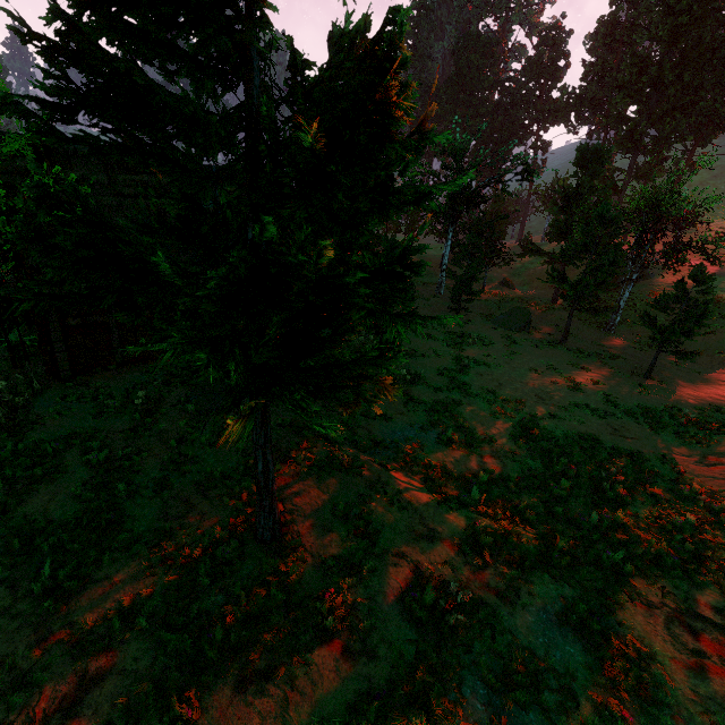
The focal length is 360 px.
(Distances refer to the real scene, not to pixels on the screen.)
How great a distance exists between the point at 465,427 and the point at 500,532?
5541 millimetres

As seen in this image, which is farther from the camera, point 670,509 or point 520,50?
point 520,50

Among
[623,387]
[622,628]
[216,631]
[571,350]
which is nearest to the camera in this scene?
[216,631]

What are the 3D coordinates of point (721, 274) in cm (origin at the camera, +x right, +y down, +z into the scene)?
(3384, -829, 3422)

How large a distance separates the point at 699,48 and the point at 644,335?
3414 cm

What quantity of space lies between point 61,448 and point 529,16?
9019 cm

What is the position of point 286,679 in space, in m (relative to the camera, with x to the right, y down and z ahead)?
(-1.14, 4.70, 5.39)

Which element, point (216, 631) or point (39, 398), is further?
point (39, 398)

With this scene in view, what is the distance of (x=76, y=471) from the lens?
9.41 m

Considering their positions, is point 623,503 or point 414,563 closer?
point 414,563

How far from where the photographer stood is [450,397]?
1548cm

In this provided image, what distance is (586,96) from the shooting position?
48500 mm

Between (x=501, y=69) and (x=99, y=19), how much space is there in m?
72.0

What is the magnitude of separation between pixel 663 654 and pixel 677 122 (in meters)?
52.1

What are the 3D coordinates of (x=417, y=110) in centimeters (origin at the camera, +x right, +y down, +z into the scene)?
(979, -4489, 6456)

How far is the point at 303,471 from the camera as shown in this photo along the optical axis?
30.5ft

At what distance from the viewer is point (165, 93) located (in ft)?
12.8

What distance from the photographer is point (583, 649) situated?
6129 millimetres

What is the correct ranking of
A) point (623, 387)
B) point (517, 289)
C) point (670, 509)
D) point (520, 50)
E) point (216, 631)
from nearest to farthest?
point (216, 631), point (670, 509), point (623, 387), point (517, 289), point (520, 50)

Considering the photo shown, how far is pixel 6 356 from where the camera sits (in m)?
14.3

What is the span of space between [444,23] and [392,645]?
101430 millimetres

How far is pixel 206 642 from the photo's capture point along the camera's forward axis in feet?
19.0

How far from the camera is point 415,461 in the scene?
1124cm
